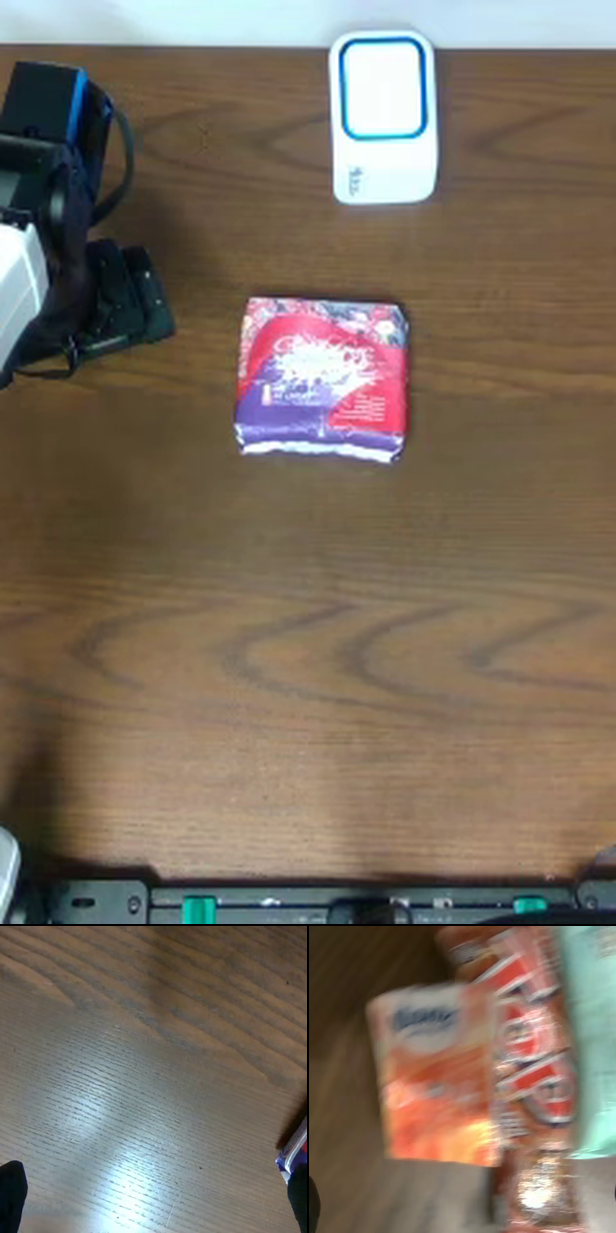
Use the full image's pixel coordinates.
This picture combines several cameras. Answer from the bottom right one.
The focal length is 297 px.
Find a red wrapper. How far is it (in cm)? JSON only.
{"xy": [536, 1081], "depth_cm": 14.0}
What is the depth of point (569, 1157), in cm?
15.4
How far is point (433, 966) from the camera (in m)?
0.145
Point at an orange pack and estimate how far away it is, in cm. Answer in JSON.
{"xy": [435, 1071], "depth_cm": 12.7}
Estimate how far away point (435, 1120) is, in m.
0.133
